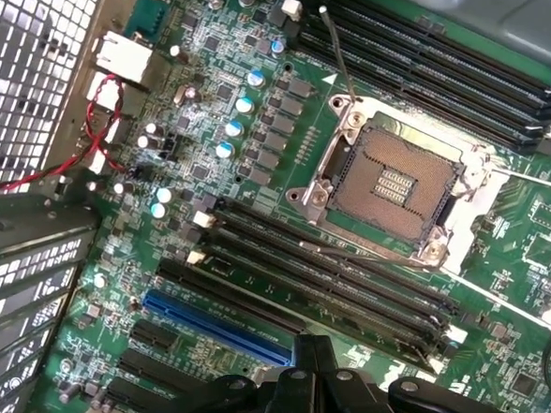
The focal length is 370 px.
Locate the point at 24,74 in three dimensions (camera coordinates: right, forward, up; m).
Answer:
(-0.098, 0.144, 0.052)

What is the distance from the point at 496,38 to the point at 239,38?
0.445 ft

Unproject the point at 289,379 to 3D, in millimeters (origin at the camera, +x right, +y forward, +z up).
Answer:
(4, 102, -48)

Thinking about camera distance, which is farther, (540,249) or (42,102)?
(540,249)

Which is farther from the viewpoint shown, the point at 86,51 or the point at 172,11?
the point at 172,11

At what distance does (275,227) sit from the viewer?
204 mm

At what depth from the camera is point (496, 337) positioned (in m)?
0.209

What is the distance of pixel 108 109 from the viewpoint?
0.185 m

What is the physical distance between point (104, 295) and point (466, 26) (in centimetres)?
25.2

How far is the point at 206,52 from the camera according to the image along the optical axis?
0.202 metres

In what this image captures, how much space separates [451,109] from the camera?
0.192m

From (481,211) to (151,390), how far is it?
0.710 ft

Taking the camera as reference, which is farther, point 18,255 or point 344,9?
point 344,9

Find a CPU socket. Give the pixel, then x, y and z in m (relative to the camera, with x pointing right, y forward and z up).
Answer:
[391, 177], at (0.064, 0.202, 0.016)

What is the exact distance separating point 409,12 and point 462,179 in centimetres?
9.3

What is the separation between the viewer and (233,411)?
0.307ft

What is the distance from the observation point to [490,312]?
208mm

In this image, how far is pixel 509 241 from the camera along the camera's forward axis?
20.3 centimetres
